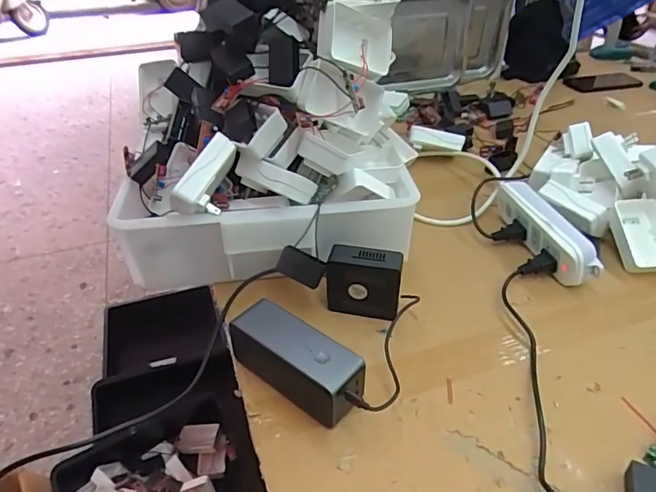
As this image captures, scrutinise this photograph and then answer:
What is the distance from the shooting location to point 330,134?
0.574 metres

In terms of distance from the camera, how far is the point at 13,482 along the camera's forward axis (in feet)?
2.849

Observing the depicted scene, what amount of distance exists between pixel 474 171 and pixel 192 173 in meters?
0.480

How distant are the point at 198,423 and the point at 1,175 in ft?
6.098

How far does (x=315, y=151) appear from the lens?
50.1 cm

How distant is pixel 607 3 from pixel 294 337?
8.340 ft

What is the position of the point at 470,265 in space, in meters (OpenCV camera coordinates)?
(0.172, 0.023, 0.582)

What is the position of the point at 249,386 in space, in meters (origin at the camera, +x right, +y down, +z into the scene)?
(-0.075, 0.134, 0.453)

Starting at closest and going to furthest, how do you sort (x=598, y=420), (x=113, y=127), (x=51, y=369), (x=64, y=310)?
(x=598, y=420)
(x=51, y=369)
(x=64, y=310)
(x=113, y=127)

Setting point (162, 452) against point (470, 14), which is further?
point (470, 14)

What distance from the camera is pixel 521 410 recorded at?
430 mm

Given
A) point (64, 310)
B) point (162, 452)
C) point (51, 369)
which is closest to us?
point (162, 452)

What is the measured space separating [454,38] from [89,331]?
4.431ft

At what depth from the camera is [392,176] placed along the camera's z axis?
56.8 cm

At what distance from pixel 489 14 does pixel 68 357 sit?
144.1cm

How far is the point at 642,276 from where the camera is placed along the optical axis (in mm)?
566

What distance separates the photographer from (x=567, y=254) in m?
0.542

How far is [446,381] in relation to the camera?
45.5 centimetres

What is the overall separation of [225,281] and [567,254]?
1.286ft

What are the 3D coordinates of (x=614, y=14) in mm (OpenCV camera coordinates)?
(1377, -1116, 2349)

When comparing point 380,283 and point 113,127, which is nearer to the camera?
point 380,283

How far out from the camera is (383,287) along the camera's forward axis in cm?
49.2

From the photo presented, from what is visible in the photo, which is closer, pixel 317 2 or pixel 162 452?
pixel 317 2
